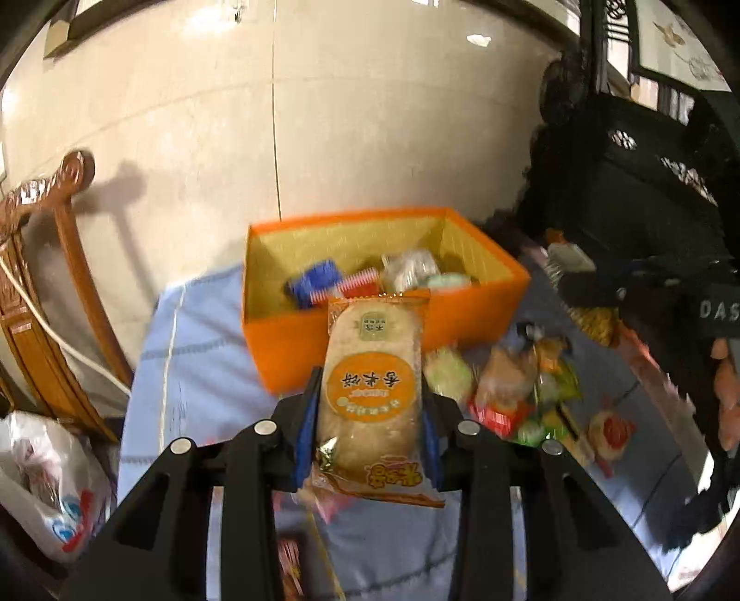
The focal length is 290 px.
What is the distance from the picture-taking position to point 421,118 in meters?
0.39

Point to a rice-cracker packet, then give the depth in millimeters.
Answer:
(370,384), 98 millimeters

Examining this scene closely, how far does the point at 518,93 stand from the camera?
1.239 ft

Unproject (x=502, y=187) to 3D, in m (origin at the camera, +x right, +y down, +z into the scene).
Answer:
(0.292, -0.251, 0.520)

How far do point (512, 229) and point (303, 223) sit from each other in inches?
15.11

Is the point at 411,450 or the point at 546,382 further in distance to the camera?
the point at 546,382

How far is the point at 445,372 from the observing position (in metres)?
0.29

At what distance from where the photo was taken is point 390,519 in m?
0.21

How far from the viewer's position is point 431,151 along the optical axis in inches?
17.22

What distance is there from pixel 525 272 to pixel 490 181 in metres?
0.29

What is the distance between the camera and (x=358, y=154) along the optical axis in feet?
1.35

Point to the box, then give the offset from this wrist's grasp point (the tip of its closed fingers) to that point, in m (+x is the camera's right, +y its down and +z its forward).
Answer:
[296,352], offset (-0.066, 0.011, 0.135)

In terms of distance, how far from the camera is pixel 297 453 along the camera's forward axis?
7.0 centimetres

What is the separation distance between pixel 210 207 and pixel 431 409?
45.5 centimetres

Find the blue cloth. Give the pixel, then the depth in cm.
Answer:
[194,352], 33.6 cm

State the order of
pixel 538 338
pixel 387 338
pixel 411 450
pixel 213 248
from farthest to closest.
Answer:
pixel 213 248, pixel 538 338, pixel 387 338, pixel 411 450

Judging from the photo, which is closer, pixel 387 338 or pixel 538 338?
pixel 387 338

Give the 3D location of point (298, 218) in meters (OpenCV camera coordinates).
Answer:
(-0.098, -0.126, 0.396)

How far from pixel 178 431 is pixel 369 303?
11.18 inches

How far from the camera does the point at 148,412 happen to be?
25.7 centimetres
